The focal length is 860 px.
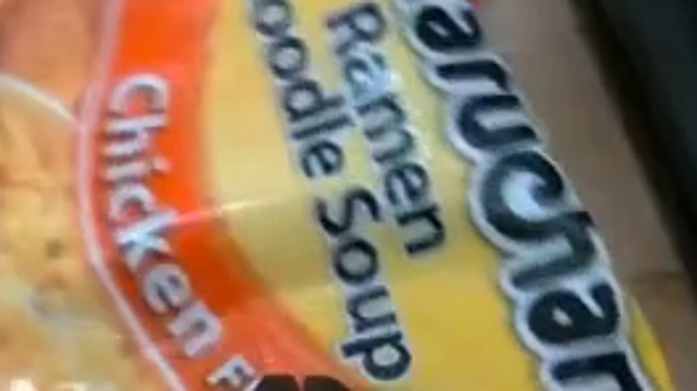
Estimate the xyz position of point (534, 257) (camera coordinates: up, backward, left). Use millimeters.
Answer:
(-8, -105, -21)

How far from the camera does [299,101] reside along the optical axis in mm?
114

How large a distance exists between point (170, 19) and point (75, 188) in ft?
0.09

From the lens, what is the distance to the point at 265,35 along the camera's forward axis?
11.9 centimetres

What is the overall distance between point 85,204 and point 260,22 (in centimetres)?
3.5

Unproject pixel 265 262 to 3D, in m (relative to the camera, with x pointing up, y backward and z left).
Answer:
(-0.008, -0.107, 0.011)

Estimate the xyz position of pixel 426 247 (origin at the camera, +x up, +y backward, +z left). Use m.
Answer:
(-0.006, -0.107, -0.009)

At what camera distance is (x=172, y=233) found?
0.355 feet

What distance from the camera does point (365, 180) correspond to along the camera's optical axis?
0.356ft

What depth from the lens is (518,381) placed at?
100 millimetres

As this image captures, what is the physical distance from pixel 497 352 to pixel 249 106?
4.4 cm

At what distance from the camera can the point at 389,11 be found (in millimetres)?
120

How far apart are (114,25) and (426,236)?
5.5 cm

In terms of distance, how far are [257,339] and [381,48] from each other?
4.1 cm

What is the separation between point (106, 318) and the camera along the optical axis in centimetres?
10.8

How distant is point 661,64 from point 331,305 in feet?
0.20

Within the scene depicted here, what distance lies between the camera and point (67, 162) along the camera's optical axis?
0.12 m

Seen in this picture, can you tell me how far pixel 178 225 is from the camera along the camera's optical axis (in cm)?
10.8
